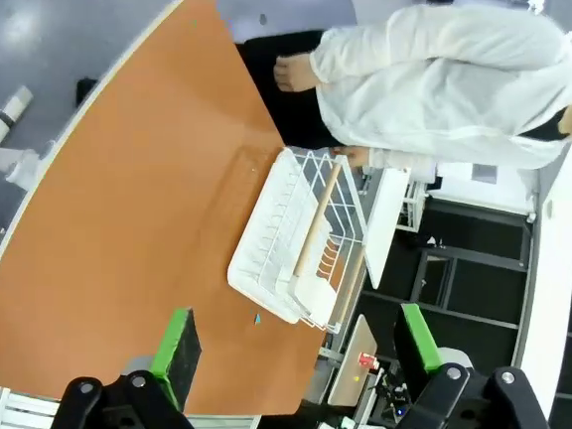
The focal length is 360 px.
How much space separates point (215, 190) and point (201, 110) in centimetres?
13.2

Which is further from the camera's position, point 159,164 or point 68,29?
point 68,29

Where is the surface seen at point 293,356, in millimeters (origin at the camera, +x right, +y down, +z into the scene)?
(21, 421, 1017)

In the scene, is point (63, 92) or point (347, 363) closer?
point (63, 92)

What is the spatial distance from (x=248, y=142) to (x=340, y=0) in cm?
242.2

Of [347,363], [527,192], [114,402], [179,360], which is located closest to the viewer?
[114,402]

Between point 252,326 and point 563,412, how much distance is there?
344.7 centimetres

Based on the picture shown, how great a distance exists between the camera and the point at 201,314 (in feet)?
1.94

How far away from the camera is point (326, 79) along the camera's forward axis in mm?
701

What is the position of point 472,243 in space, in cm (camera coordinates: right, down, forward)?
(202.5, 31.8, 355.5)

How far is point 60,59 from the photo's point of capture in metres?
0.83

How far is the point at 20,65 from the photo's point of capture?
0.73 metres

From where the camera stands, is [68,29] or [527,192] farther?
[527,192]

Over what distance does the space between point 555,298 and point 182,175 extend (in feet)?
12.24

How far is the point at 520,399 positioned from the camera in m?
0.08

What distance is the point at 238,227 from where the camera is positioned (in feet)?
2.15

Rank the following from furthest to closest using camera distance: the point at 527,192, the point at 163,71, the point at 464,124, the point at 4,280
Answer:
the point at 527,192
the point at 464,124
the point at 163,71
the point at 4,280

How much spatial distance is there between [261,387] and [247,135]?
631 millimetres

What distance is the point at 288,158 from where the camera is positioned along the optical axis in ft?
2.52

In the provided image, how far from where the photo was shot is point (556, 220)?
312.3 centimetres

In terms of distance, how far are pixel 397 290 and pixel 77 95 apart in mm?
3409

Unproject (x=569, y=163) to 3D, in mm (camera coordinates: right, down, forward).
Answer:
(2652, -483, 2606)

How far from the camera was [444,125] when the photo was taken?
0.67m
